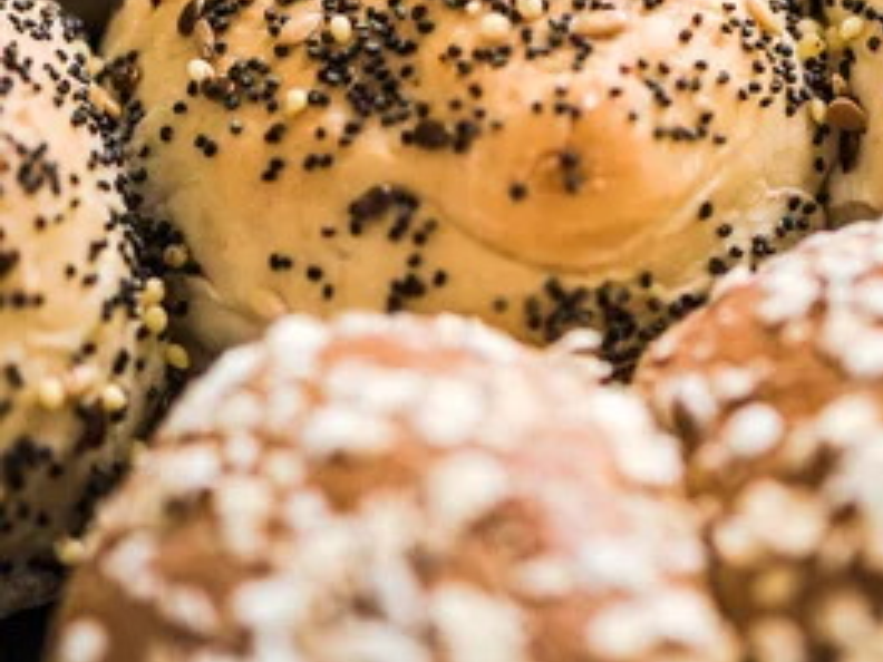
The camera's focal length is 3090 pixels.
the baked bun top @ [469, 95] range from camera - 0.37 metres
